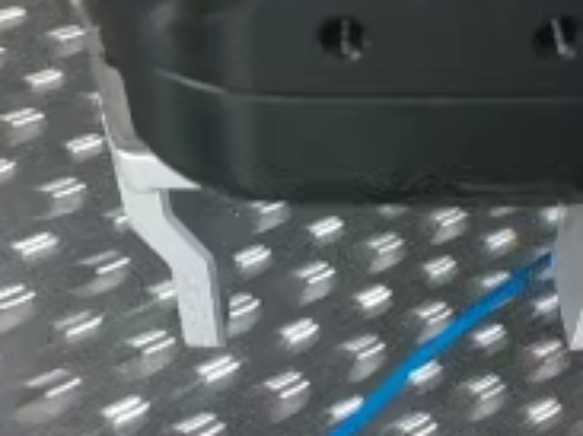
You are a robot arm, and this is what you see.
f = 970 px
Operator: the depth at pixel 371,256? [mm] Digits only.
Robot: 217
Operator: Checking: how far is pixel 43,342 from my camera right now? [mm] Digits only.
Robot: 184
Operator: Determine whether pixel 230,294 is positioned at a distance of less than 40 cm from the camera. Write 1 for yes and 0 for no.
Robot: 1
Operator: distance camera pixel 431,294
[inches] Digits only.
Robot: 8.5
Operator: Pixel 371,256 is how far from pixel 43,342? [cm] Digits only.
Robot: 7.4
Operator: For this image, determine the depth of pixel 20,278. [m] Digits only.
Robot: 0.191
